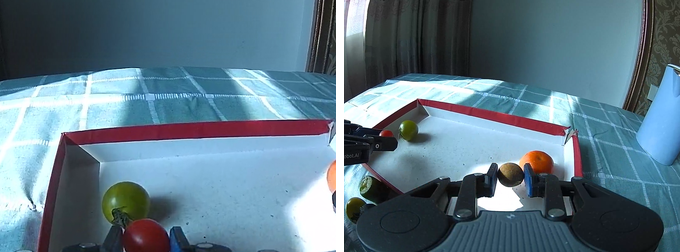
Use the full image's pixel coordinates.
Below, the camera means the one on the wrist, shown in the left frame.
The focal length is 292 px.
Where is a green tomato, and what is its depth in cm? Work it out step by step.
Pixel: (125, 199)
Endpoints: (101, 204), (149, 198)
Size in pixels = √((149 - 101)² + (204 - 198)²) = 48 px
Physical size ≈ 3.4 cm
Depth = focal length × physical size / size in pixels = 292 × 3.4 / 48 = 20.7 cm
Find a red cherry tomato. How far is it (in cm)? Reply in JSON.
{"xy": [146, 241], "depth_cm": 13.7}
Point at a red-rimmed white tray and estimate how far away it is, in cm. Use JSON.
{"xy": [195, 128], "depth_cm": 28.2}
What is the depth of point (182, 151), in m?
0.287
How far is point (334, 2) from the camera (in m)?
0.731
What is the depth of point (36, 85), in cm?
47.5
